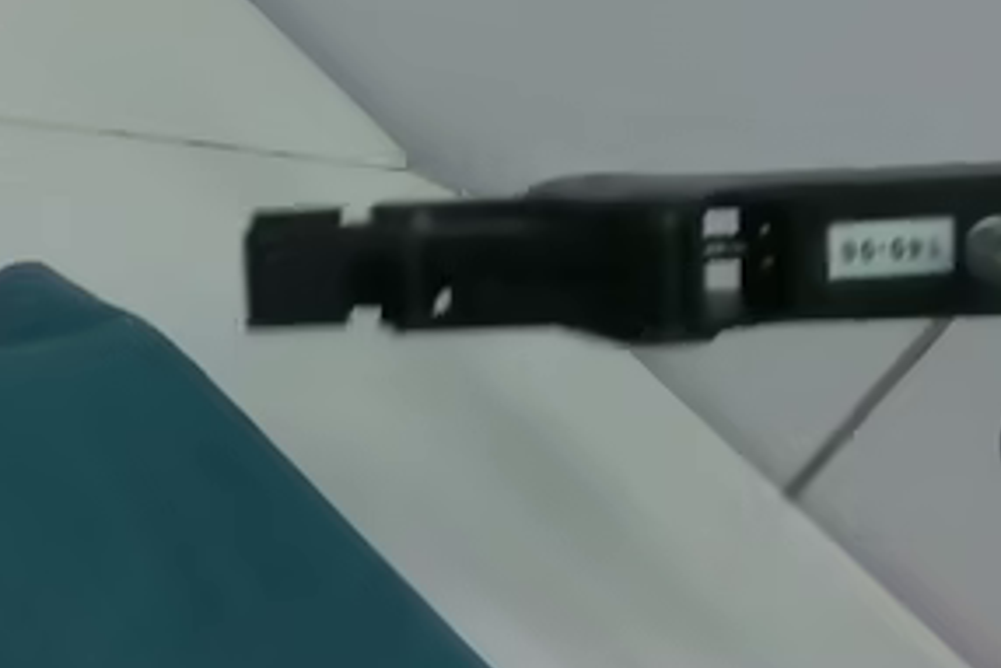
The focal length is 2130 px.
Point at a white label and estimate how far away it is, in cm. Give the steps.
Position in the image: (866, 246)
Edges: (829, 253), (952, 245)
Span in pixels = sqrt((952 - 829)**2 + (253 - 245)**2) = 123 px
Real span ~ 2.2 cm
Distance = focal length * real span / span in pixels = 2130 * 2.2 / 123 = 38.1 cm
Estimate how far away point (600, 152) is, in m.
0.825
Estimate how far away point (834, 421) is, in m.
0.786
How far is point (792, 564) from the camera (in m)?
0.718
